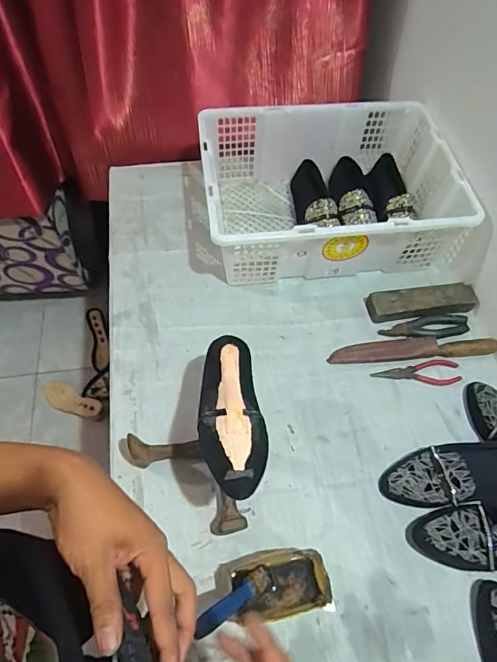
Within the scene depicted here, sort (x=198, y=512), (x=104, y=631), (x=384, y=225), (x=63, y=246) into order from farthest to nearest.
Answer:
1. (x=63, y=246)
2. (x=384, y=225)
3. (x=198, y=512)
4. (x=104, y=631)

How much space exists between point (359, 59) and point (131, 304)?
29.73 inches

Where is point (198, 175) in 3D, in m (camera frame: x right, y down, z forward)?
(-0.113, -0.353, 0.998)

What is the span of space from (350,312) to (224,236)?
11.40 inches

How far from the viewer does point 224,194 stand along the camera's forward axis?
992 mm

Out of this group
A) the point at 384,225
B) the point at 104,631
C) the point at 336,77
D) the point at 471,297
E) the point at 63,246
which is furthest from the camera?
the point at 63,246

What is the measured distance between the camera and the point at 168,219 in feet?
3.15

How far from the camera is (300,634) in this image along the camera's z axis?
57.2 centimetres

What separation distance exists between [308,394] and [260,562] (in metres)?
0.27

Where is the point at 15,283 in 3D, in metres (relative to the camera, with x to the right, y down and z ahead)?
(-0.787, -0.160, 1.483)

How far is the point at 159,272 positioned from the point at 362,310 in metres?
0.40

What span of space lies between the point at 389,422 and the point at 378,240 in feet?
1.05

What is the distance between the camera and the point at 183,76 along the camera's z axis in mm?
1009

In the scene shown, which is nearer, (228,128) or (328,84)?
(228,128)

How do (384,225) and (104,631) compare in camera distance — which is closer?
(104,631)

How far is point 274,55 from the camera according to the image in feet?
3.25

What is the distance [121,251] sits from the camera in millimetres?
882

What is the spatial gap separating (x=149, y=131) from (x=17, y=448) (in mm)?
935

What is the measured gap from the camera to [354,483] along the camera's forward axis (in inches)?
26.37

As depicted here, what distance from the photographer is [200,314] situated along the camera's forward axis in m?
0.82

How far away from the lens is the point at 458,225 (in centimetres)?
74.6

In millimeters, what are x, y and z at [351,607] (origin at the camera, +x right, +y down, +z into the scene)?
(139, 375, 589)
